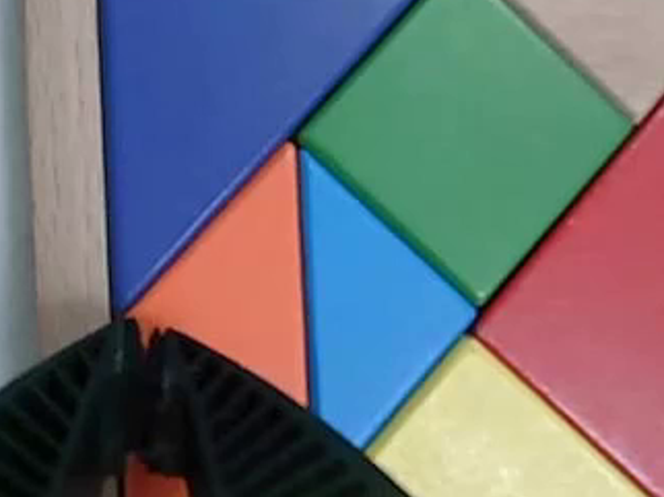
Query: Please report the distance between the lens and the tray.
Result: 127 millimeters
Query: How wide must the gripper open to fit around the green square?
Result: 35 millimeters
Query: Distance from the light blue triangle near (370,318) to the tray near (60,151)?
Result: 48 millimeters
